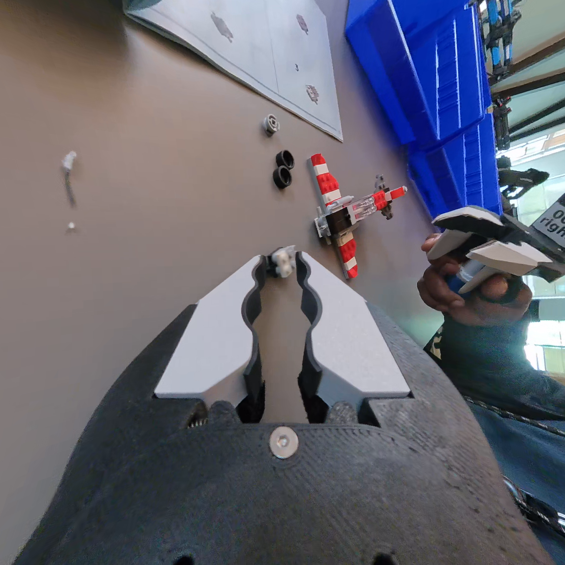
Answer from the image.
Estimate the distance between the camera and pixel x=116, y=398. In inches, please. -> 2.5 inches.
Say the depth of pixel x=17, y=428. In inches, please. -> 3.0 inches.
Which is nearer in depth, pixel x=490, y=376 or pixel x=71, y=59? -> Pixel x=71, y=59.
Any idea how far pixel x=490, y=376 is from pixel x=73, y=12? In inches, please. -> 19.0 inches.
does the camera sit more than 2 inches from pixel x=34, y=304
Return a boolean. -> True
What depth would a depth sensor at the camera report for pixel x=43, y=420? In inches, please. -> 3.2 inches.
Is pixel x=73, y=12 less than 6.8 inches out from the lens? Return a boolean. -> True
